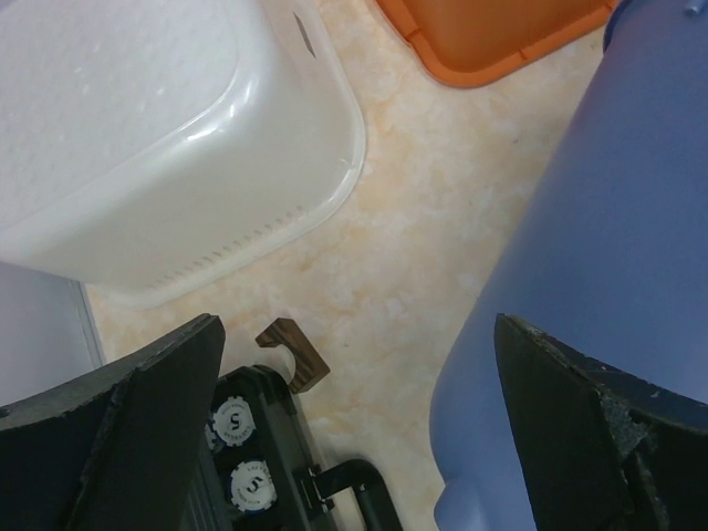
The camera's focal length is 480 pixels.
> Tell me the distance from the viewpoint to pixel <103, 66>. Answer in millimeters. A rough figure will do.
357
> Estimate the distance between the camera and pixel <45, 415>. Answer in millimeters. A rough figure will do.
71
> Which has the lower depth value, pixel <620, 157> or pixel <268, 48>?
pixel <620, 157>
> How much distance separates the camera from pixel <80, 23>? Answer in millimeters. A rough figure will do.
372
